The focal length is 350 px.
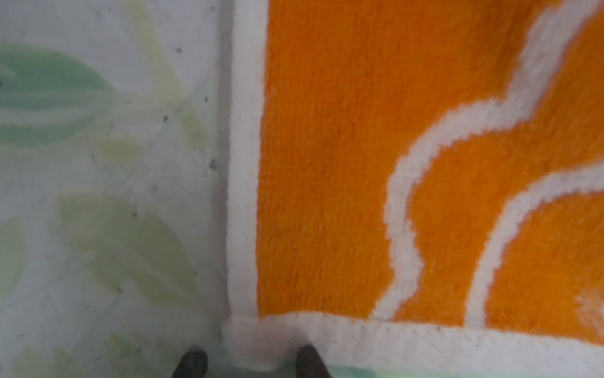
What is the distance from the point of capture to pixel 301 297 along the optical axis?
9.1cm

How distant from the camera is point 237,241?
3.35 inches

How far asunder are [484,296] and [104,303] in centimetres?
9.6

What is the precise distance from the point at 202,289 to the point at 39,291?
0.131 ft

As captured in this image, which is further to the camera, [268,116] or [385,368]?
[385,368]

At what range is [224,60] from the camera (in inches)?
2.78

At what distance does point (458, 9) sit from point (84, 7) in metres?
0.074

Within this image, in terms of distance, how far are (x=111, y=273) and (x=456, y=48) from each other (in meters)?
0.091

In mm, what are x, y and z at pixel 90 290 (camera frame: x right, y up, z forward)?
(-53, -23, 83)

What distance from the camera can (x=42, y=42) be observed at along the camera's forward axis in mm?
63

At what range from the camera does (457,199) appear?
88 mm

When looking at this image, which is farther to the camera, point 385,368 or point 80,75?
point 385,368

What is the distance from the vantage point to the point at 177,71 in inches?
2.74

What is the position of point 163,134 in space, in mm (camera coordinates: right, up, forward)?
(-31, 11, 73)

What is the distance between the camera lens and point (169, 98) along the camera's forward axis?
0.071 m

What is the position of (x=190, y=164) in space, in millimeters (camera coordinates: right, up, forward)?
(-25, 5, 77)

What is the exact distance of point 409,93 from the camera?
0.256 feet

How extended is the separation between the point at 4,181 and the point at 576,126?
12.6cm

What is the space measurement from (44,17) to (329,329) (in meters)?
0.093

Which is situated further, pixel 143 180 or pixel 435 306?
pixel 435 306

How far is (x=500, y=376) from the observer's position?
115 millimetres
